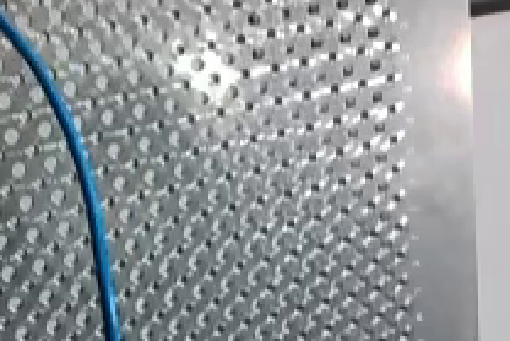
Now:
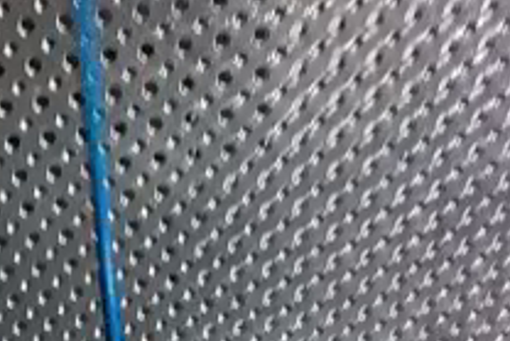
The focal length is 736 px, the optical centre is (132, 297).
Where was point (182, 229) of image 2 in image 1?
out of view
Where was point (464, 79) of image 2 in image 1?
out of view
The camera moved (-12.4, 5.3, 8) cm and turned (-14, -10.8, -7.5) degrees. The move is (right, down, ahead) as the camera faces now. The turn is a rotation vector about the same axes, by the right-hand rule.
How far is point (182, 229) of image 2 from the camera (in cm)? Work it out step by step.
Match in image 1: out of view, so can't triangulate
Depth by eye: about 43.9 cm
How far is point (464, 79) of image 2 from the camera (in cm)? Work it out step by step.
Match in image 1: out of view, so can't triangulate
Depth by eye: about 40.2 cm
